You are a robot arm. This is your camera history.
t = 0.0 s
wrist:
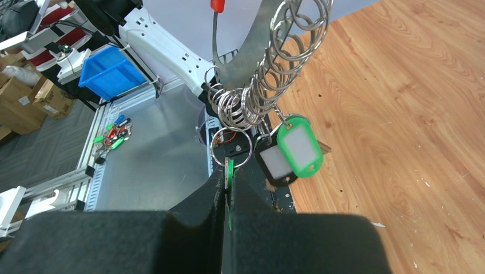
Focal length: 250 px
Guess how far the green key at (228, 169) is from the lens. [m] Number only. 0.130
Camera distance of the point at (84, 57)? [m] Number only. 1.210
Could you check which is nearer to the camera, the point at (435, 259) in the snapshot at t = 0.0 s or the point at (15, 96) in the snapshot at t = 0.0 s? point at (435, 259) in the snapshot at t = 0.0 s
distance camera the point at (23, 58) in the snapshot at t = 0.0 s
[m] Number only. 3.071
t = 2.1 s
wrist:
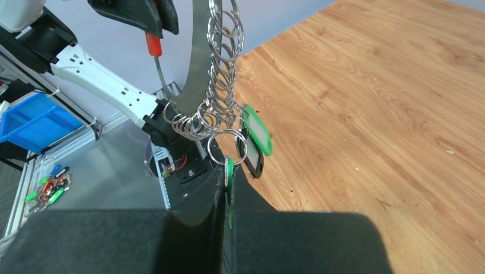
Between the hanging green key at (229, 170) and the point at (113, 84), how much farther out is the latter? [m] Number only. 0.355
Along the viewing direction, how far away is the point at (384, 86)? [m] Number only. 0.545
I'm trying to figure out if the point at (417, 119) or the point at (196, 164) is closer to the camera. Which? point at (417, 119)
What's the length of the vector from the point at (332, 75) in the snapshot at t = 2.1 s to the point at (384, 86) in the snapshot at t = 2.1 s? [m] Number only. 0.123
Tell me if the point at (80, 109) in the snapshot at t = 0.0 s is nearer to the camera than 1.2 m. No
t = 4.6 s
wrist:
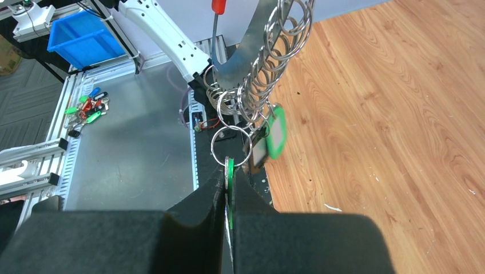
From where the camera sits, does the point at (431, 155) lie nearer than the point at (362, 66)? Yes
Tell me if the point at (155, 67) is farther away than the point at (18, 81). No
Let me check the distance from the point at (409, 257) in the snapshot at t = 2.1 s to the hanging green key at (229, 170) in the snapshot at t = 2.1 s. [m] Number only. 0.373
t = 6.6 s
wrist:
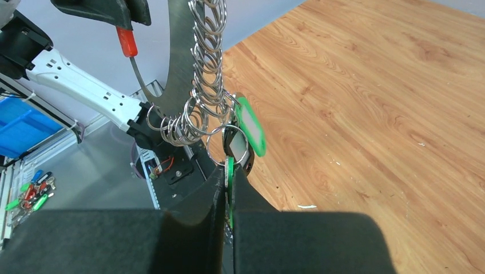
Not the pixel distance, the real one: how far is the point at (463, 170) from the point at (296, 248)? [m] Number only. 0.531
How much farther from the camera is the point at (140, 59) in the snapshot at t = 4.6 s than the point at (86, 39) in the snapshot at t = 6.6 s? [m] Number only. 0.172
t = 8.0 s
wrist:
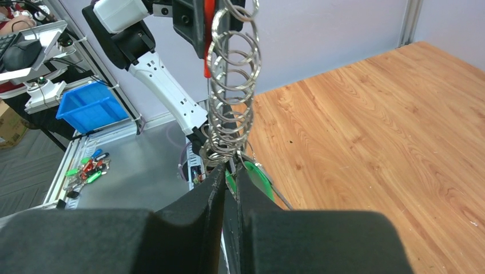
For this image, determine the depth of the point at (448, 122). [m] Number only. 0.591
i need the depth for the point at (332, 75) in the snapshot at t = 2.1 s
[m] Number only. 0.618
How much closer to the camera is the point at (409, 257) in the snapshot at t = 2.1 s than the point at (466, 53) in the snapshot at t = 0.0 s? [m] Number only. 0.133
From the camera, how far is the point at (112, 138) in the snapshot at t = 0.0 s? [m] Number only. 0.772
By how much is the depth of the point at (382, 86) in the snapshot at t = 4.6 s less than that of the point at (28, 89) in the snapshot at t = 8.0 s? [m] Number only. 0.564
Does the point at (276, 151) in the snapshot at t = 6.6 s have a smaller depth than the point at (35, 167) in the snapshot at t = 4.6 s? Yes
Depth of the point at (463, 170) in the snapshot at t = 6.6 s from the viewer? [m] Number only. 0.410
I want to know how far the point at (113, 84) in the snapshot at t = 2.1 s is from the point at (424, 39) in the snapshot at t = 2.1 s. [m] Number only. 0.719
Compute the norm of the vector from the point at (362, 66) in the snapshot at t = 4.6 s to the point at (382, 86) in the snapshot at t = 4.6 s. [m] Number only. 0.081
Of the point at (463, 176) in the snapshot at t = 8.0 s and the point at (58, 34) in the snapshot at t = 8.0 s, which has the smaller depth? point at (463, 176) in the snapshot at t = 8.0 s
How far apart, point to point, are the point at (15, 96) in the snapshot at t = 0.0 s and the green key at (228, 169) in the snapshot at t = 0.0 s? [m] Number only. 3.774
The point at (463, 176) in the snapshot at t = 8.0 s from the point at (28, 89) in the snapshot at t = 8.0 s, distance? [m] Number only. 1.625
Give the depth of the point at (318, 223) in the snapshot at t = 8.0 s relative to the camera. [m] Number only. 0.033
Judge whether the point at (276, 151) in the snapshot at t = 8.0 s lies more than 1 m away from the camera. No
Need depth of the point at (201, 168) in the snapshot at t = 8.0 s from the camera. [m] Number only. 0.680
